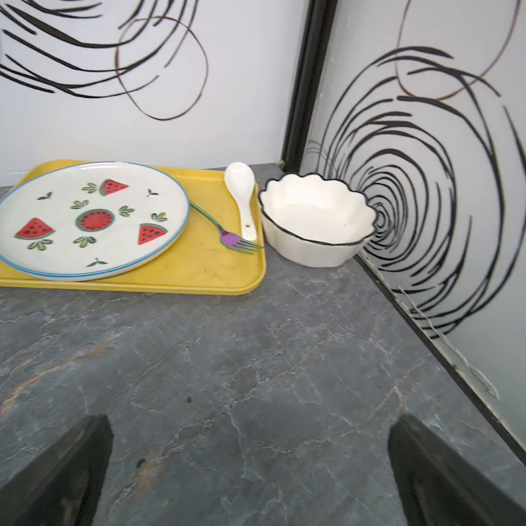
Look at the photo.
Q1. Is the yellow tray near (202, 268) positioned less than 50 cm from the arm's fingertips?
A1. yes

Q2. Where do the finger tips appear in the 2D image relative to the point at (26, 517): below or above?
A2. In the 2D image, the finger tips are above the point at (26, 517).

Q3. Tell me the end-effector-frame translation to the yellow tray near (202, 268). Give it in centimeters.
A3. The gripper should go 5.1 cm left, 5.8 cm down and 21.2 cm forward.

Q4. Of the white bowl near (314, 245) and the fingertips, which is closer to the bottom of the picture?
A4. The fingertips are nearer the bottom of the picture than the white bowl near (314, 245).

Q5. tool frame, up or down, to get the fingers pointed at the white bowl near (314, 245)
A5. To aim directly at the white bowl near (314, 245), the end effector must shift, in its own frame, down.

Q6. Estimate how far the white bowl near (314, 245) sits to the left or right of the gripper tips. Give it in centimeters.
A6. 6.5 cm right, more or less.

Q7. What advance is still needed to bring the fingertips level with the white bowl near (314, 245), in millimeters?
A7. About 213 mm along the axis.

